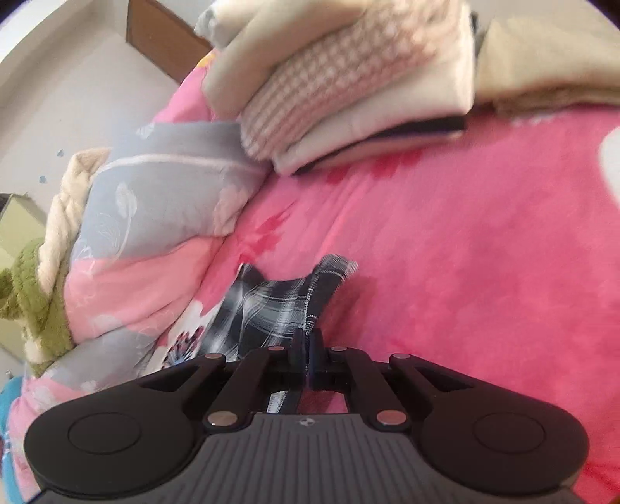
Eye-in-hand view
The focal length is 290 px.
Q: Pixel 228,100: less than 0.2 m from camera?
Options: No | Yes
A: No
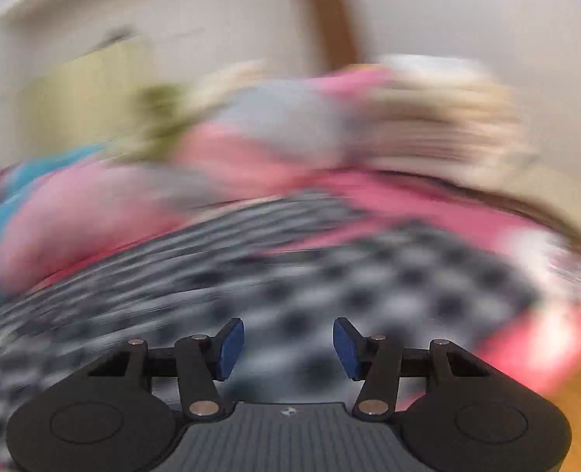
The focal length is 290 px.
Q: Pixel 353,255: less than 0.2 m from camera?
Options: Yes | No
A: No
